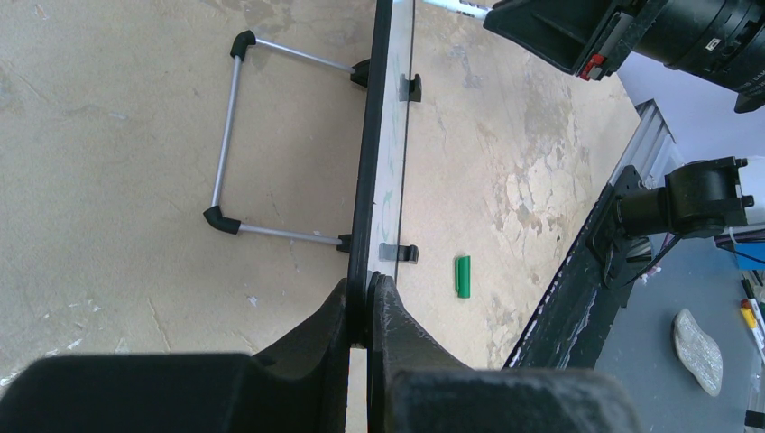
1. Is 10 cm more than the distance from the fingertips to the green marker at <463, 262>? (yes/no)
no
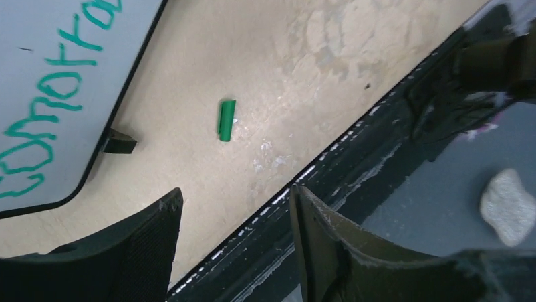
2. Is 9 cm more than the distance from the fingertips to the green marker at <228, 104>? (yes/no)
no
